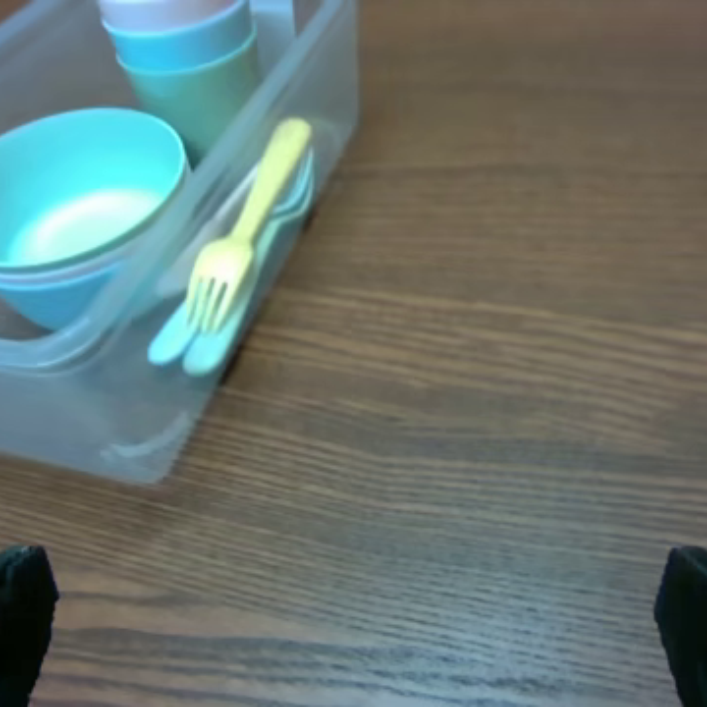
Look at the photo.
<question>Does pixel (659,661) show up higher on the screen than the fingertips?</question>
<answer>No.</answer>
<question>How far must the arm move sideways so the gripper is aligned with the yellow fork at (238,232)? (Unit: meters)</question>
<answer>0.049 meters left, more or less.</answer>
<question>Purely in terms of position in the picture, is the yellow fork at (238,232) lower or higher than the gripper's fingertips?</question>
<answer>The yellow fork at (238,232) is higher in the picture.</answer>
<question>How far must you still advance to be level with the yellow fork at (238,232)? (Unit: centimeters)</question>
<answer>That'd be 20.7 centimeters.</answer>
